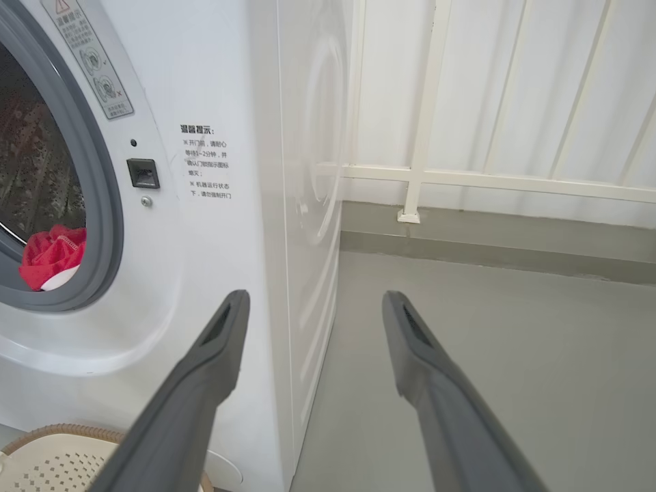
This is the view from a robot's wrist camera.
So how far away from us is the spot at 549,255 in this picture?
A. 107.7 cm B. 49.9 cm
A
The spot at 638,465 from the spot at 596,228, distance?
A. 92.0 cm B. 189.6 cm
A
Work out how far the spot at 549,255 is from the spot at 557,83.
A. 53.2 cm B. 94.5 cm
A
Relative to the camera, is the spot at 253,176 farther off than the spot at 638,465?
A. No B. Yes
A
